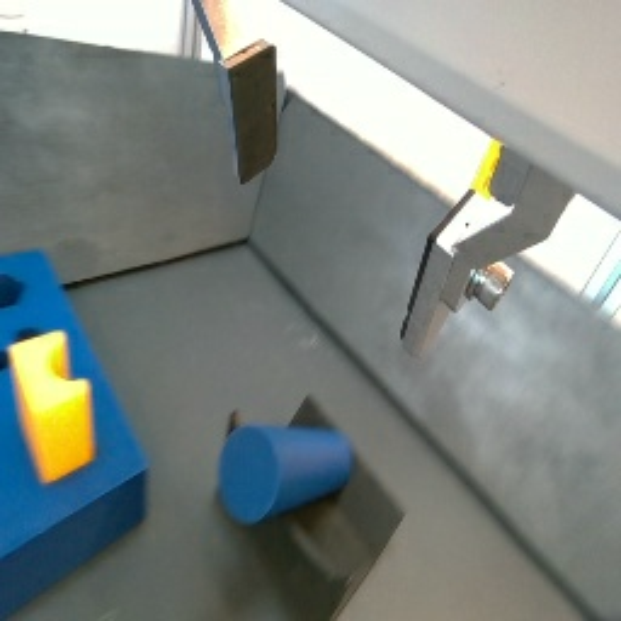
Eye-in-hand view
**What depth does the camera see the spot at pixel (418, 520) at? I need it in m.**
0.365 metres

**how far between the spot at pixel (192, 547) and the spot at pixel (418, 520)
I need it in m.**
0.211 metres

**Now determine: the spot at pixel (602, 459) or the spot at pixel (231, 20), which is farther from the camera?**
The spot at pixel (602, 459)

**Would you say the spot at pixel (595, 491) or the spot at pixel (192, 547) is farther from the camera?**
The spot at pixel (595, 491)

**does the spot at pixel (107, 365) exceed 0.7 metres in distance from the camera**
No

